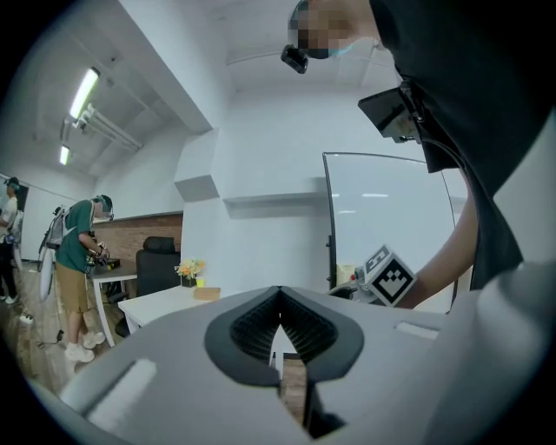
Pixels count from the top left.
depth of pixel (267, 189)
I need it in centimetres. 99.6
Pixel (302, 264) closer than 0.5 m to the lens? nope
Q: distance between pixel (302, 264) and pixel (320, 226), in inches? 13.5
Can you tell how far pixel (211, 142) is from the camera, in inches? 37.3
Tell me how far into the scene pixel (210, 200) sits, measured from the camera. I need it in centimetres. 102.5
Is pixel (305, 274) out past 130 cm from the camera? nope
